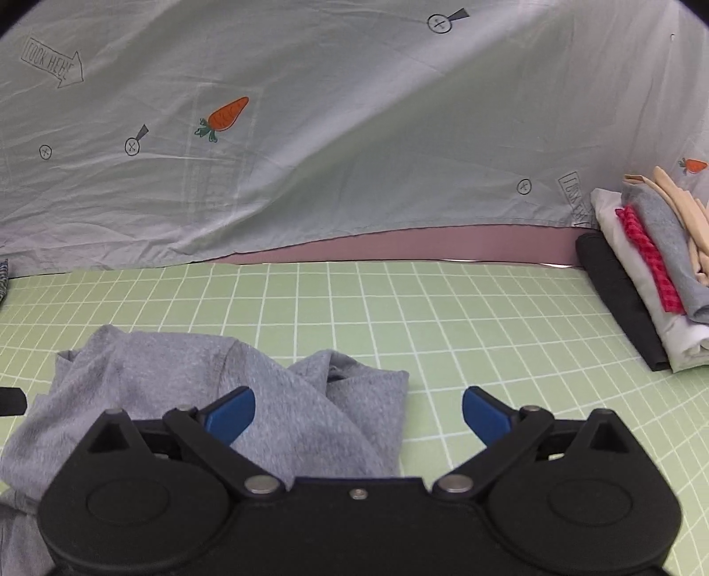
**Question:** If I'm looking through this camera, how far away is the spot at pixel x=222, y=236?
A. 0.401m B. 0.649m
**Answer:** A. 0.401m

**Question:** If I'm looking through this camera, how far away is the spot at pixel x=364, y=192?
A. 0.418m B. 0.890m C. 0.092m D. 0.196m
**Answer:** A. 0.418m

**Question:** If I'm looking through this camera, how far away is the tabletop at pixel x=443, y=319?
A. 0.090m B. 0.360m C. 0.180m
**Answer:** B. 0.360m

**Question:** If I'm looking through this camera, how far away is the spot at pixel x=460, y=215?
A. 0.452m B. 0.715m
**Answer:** A. 0.452m

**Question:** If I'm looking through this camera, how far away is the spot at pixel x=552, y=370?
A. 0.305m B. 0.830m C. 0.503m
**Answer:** A. 0.305m

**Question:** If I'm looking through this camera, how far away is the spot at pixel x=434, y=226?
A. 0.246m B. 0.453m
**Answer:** B. 0.453m

